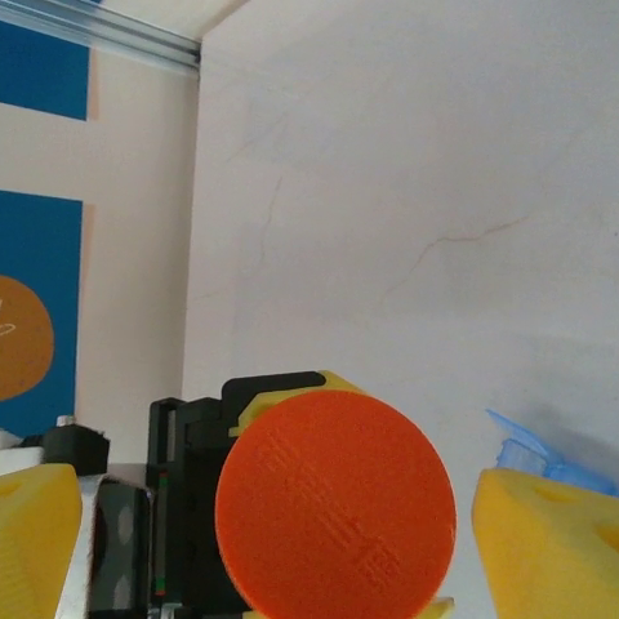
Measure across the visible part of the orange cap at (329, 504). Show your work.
Physical size ≈ 4.8 cm
Edges: (216, 504), (454, 504)
Size in pixels = 454 - 216 = 238 px
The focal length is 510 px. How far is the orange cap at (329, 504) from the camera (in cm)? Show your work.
Depth = focal length × physical size / size in pixels = 510 × 4.8 / 238 = 10.3 cm
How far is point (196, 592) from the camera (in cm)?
17.3
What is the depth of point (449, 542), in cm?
9.7
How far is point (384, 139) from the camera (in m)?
0.410
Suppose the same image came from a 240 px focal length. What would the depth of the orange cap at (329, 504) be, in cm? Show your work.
Depth = focal length × physical size / size in pixels = 240 × 4.8 / 238 = 4.8 cm
